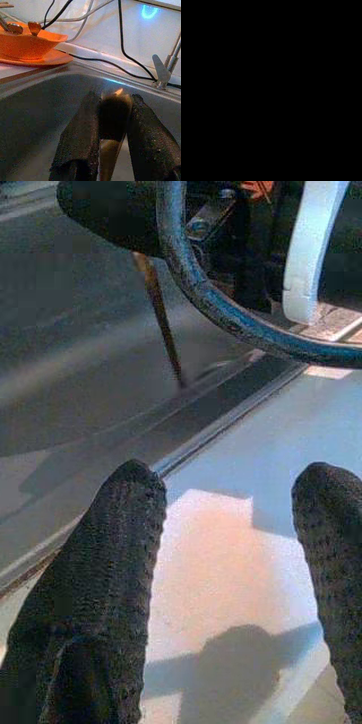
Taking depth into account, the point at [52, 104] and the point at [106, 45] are 246 millimetres apart.
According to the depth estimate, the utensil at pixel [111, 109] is 86 millimetres from the camera.
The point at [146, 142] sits 62 millimetres from the camera.
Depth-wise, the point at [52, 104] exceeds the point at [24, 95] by 85 millimetres.
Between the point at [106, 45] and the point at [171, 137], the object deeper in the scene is the point at [106, 45].
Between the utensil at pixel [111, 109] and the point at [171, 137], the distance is 34 millimetres.
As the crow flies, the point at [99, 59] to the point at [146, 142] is 419 millimetres.
